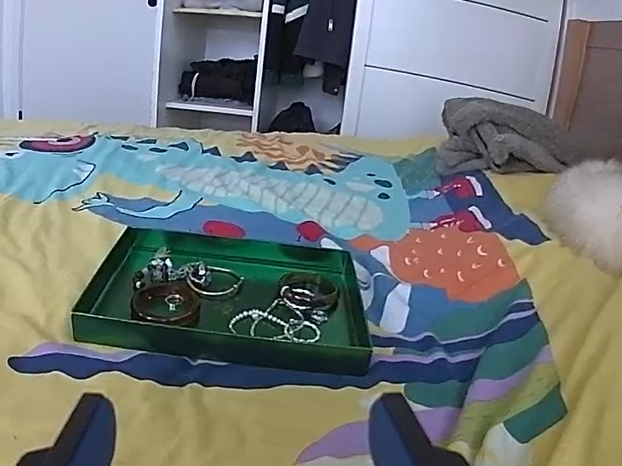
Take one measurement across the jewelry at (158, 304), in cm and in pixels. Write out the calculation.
True size ≈ 7.6 cm
Edges: (131, 304), (199, 304)
Size in the image = 199 − 131 = 68 px
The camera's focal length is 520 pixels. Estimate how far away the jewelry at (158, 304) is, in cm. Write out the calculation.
Depth = focal length × true size / size in the image = 520 × 7.6 / 68 = 58.1 cm
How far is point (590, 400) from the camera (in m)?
0.328
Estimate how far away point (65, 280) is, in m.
0.611
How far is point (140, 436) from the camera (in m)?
0.407
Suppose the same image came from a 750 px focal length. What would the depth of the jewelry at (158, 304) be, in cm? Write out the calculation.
Depth = focal length × true size / size in the image = 750 × 7.6 / 68 = 83.8 cm
